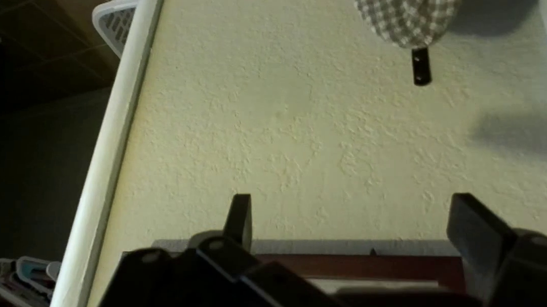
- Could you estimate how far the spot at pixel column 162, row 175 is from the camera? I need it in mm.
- 415 mm
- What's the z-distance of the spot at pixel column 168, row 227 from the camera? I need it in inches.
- 15.1 in
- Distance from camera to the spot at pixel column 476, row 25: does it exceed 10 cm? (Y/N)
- Y
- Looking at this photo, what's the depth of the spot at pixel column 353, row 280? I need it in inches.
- 11.0 in
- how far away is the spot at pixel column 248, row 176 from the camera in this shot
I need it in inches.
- 14.4 in
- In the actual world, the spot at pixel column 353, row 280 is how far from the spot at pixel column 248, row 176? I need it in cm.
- 14.2 cm
